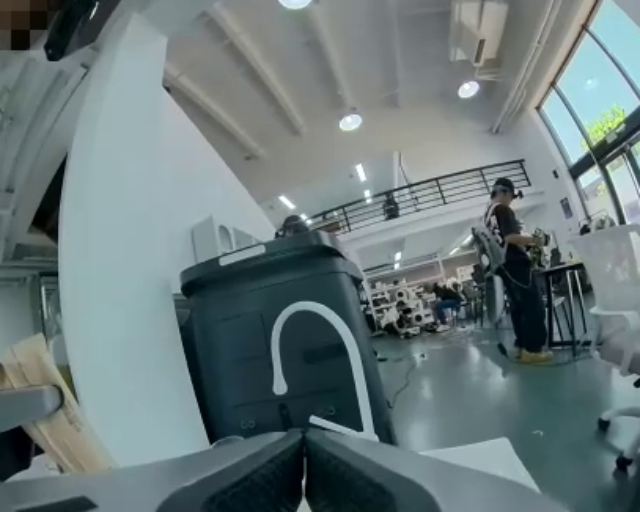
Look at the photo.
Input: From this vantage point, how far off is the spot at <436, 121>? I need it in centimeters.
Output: 528.7 centimeters
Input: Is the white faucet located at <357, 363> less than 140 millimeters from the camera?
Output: no
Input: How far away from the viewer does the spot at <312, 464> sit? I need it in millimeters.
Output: 77 millimeters
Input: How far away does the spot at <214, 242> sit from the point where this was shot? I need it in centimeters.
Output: 195.5 centimeters
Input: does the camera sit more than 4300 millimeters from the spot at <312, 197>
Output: yes
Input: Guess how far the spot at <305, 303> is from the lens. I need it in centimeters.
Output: 38.8 centimeters
